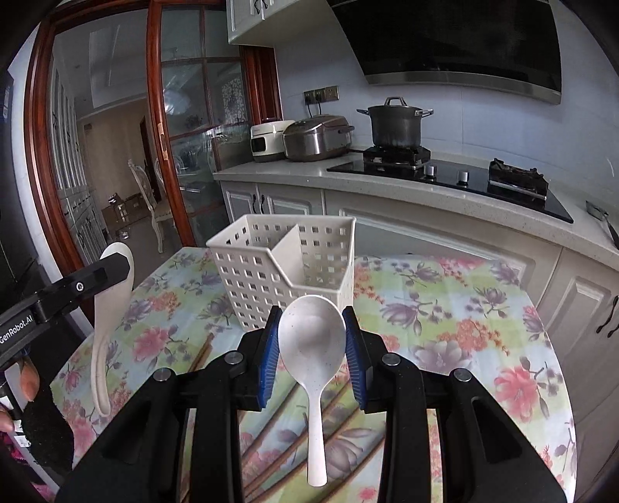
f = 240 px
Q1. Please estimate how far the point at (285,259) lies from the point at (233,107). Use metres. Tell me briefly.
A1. Around 1.5 meters.

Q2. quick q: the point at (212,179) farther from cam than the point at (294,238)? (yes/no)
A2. yes

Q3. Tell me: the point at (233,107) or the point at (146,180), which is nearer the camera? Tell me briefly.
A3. The point at (233,107) is in front.

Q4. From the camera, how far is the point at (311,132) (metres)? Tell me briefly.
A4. It's about 1.0 meters away.

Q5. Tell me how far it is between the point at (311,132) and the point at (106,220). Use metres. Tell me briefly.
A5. roughly 5.3 meters

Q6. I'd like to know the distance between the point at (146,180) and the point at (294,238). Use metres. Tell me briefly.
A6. Straight line: 2.7 meters.

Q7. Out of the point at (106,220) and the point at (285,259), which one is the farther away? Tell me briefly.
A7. It's the point at (106,220).

